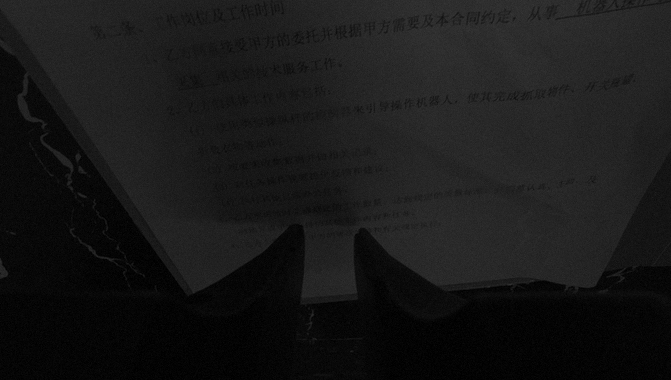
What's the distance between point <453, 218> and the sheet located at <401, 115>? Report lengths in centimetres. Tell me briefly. approx 6.0 centimeters
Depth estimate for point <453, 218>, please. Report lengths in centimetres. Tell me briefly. It's roughly 15.8 centimeters from the lens.
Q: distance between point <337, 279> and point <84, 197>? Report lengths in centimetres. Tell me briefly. About 12.1 centimeters apart.
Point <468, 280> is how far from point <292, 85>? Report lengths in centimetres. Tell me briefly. It comes to 14.3 centimeters.
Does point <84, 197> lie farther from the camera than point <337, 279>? Nope
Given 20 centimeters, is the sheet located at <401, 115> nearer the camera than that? Yep
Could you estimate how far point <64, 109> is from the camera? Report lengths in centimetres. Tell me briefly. Estimated at 11.4 centimeters.
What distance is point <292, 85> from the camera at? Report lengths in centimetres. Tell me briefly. Somewhere near 11.3 centimeters.
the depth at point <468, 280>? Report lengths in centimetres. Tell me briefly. About 19.1 centimeters from the camera.
